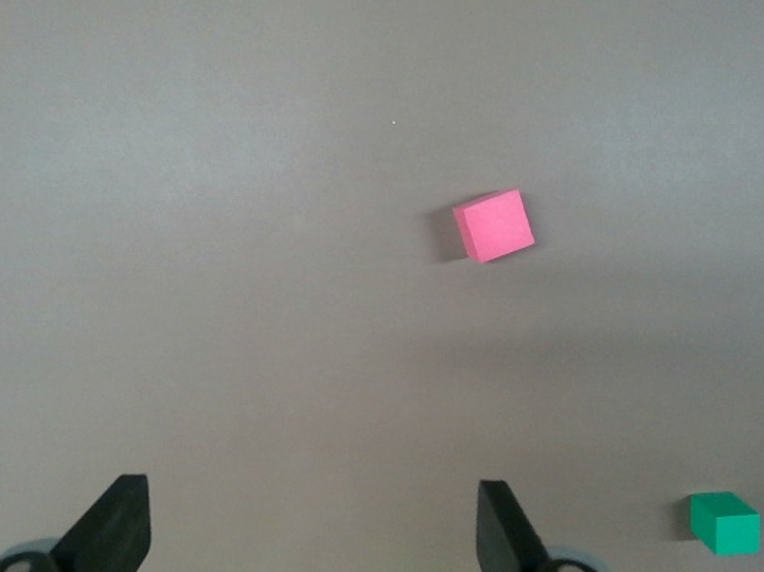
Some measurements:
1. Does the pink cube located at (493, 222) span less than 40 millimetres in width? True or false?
false
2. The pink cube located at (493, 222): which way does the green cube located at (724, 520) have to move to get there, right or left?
left
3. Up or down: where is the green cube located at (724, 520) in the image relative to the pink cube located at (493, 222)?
down
